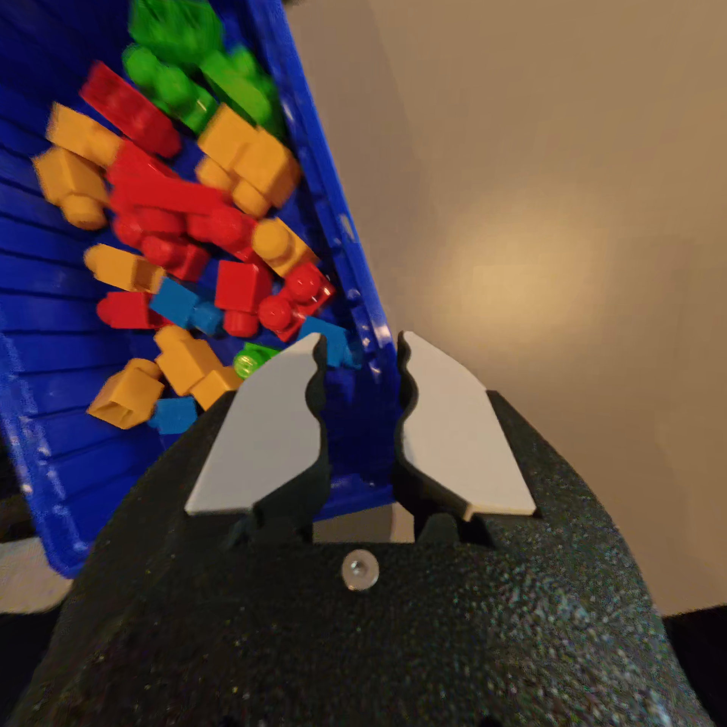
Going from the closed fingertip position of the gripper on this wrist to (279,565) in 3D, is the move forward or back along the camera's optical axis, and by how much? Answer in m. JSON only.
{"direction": "back", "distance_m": 0.093}

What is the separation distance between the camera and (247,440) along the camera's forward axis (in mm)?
76

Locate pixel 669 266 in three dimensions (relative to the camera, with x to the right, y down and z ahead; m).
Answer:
(0.230, -0.073, 0.229)

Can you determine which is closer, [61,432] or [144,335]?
[61,432]

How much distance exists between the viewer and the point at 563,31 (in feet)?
0.748

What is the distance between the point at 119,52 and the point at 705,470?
59.7cm

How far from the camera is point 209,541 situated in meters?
0.056

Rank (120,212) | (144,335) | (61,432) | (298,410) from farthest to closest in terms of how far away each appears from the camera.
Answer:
(144,335)
(120,212)
(61,432)
(298,410)

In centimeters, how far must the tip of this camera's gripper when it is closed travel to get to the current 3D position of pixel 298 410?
6.5

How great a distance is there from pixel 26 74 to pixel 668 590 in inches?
27.06

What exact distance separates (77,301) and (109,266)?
4.4 cm

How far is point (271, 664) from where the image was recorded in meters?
0.040

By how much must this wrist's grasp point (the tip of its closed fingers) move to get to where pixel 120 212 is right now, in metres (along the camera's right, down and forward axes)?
(-0.207, -0.117, 0.117)

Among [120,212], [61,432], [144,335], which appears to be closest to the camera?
[61,432]

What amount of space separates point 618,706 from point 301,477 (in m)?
0.056

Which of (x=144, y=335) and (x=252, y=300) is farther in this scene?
(x=144, y=335)

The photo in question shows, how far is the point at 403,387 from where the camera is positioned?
0.101 m

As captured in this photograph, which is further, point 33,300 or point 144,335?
point 144,335

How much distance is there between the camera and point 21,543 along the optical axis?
41.11 inches

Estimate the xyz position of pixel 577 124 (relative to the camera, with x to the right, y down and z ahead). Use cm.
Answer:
(16.2, -18.2, 23.2)

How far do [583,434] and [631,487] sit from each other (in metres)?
0.055

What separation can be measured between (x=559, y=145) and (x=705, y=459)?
0.265 meters

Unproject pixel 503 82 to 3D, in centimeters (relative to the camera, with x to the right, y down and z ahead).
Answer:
(10.9, -21.9, 23.7)

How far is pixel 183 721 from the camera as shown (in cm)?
3.6

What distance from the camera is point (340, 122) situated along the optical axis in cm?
25.9

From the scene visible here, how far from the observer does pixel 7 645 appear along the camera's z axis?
13.28 inches

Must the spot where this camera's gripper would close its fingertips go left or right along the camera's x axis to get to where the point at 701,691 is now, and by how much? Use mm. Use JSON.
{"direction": "right", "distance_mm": 296}
